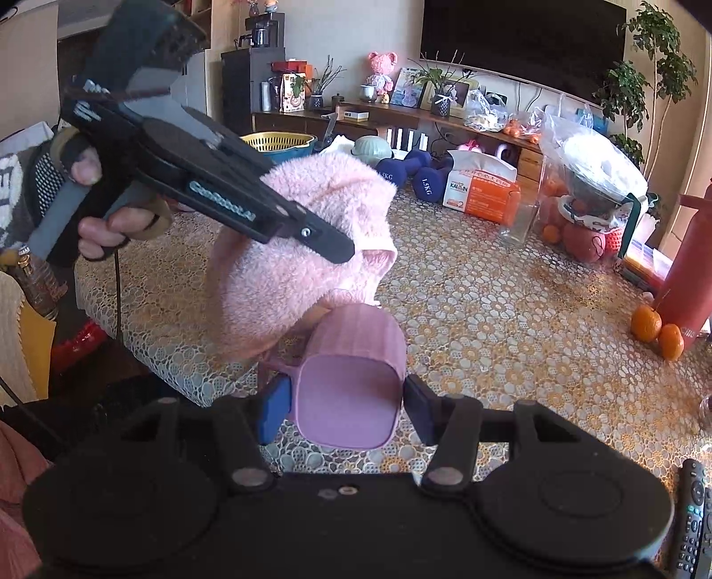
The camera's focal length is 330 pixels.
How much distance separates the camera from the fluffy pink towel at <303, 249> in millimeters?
172mm
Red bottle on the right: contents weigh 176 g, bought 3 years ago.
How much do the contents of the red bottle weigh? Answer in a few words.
176 g
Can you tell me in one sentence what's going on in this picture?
A gripper holds a pinkish-purple mug over a table with a flower-patterned cover while another gripper and a pink towel are held next to it, with dumbbells, fruit and a TV in the background.
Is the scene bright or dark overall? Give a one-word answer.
Bright
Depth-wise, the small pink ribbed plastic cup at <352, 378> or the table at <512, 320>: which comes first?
the small pink ribbed plastic cup
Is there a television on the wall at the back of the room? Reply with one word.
Yes
